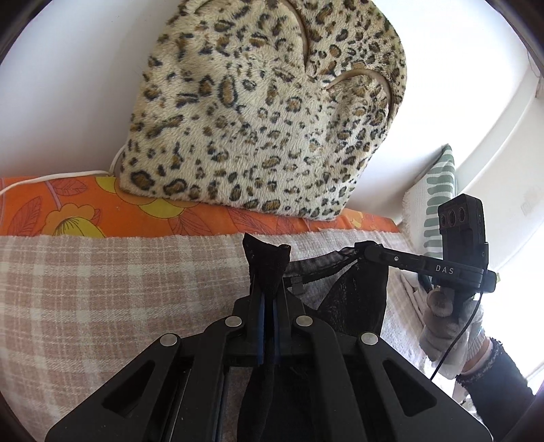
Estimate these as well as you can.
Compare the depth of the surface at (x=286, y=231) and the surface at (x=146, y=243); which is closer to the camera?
the surface at (x=146, y=243)

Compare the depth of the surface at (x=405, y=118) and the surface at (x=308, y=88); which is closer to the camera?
the surface at (x=308, y=88)

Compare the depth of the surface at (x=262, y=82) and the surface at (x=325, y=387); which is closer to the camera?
the surface at (x=325, y=387)

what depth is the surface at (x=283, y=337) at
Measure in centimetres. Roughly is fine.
7 centimeters

